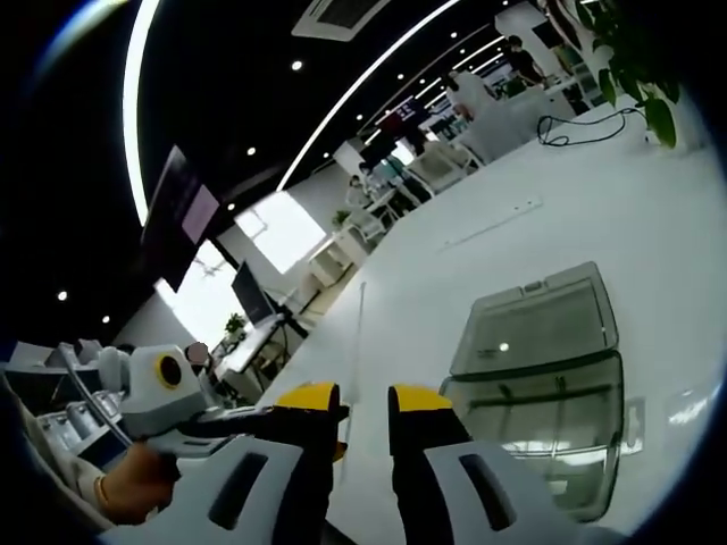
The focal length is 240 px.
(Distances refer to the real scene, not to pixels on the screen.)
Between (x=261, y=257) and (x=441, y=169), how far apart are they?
4.16 metres

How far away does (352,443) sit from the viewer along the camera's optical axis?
0.861 ft

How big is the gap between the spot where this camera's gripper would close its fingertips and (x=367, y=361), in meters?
0.30

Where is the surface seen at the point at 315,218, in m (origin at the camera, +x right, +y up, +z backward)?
(-1.167, 1.403, -5.518)

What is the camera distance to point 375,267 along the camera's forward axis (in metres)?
0.85

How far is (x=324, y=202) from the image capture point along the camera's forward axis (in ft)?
18.60

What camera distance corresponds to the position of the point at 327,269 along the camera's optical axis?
15.615ft

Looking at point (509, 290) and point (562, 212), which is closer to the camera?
point (509, 290)

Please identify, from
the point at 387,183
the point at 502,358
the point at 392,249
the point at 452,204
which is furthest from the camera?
the point at 387,183

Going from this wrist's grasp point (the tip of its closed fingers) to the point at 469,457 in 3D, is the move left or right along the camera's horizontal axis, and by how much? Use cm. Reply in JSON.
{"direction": "right", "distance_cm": 2.8}

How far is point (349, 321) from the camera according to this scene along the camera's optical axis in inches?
24.50

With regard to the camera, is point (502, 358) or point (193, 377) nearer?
point (193, 377)

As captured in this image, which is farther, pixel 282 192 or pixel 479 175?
pixel 282 192

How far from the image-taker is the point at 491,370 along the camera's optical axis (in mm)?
184

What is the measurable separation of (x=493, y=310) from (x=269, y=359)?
3929mm

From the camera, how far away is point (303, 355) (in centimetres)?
65.5

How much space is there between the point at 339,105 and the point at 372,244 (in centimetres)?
274.6

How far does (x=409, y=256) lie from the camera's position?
2.274 feet

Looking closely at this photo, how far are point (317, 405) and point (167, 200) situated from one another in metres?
1.04

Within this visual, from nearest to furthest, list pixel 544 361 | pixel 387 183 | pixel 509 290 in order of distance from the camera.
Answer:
pixel 544 361 → pixel 509 290 → pixel 387 183

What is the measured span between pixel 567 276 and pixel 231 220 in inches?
223.98

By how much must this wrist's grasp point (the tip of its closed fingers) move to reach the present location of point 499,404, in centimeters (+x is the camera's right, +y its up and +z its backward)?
(12.1, -5.6, -4.9)

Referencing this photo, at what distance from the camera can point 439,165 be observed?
184.7cm

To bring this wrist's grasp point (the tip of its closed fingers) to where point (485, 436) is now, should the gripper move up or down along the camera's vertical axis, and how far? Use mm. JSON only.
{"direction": "down", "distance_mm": 79}

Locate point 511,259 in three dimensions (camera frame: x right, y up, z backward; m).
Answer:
(0.231, 0.028, -0.326)

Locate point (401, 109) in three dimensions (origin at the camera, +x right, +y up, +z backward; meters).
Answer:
(0.422, 1.905, -2.220)
